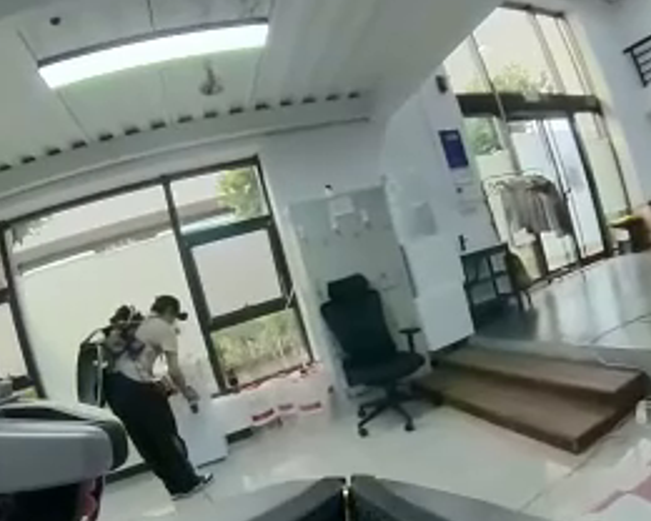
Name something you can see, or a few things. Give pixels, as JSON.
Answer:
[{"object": "person", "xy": [146, 366]}]

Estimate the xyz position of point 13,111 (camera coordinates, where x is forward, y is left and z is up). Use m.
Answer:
(2.192, 2.178, 1.081)

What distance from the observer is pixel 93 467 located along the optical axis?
0.506 ft

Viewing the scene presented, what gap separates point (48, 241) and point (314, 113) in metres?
2.859

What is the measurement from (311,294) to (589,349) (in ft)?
6.908

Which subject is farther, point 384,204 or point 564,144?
point 564,144

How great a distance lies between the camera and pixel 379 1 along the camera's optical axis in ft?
7.714

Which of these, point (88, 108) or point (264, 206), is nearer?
point (88, 108)

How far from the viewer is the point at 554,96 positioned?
16.701ft

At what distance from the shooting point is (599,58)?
532.2 centimetres

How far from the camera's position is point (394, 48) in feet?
9.897

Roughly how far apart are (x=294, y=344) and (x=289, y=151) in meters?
1.919

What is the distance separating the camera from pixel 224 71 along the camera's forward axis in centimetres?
275.0

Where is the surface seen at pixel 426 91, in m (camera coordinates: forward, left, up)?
(4.141, -1.149, 1.971)

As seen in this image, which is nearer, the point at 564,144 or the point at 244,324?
the point at 244,324

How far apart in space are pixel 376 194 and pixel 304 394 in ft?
6.202

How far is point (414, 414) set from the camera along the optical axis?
267.9 centimetres

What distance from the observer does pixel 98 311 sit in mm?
3281
